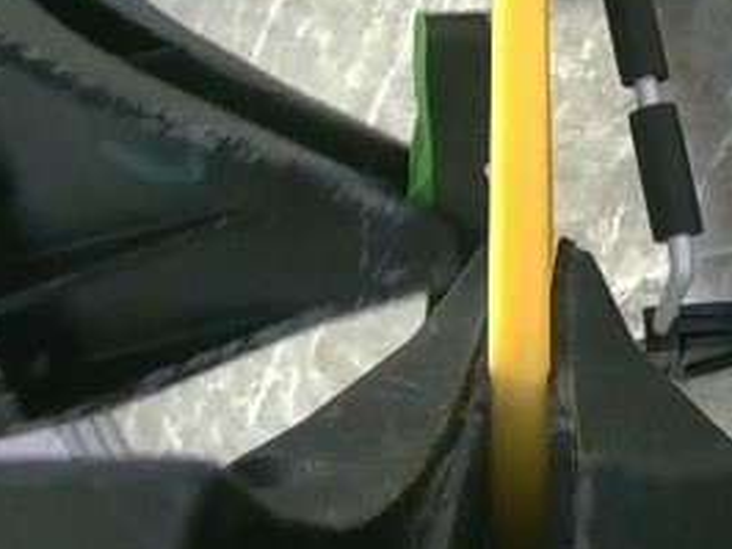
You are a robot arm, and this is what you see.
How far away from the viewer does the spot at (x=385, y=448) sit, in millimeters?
about 84 millimeters

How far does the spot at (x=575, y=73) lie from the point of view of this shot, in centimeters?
about 38.1 centimeters

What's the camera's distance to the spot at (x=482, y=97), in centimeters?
about 18.4 centimeters

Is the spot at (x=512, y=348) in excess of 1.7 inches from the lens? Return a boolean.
true

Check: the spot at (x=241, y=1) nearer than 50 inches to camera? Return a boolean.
true

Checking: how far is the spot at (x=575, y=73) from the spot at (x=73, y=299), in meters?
about 0.230 meters

